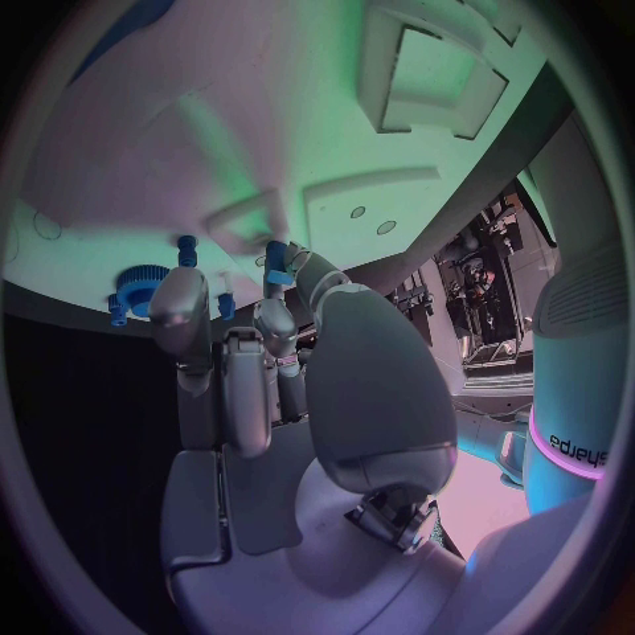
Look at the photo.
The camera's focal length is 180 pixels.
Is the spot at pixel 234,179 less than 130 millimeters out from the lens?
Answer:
Yes
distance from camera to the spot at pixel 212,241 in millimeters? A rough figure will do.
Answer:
113 millimeters
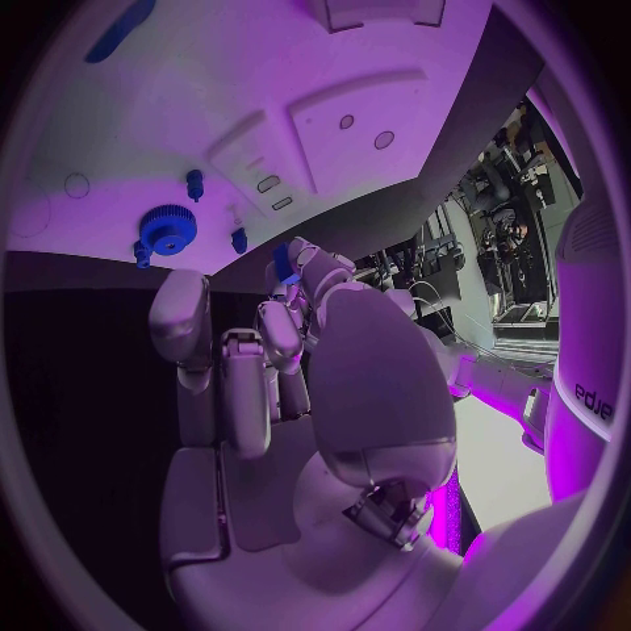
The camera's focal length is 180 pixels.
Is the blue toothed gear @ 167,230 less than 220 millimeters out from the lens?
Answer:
Yes
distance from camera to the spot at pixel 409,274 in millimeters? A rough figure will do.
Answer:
719 millimeters
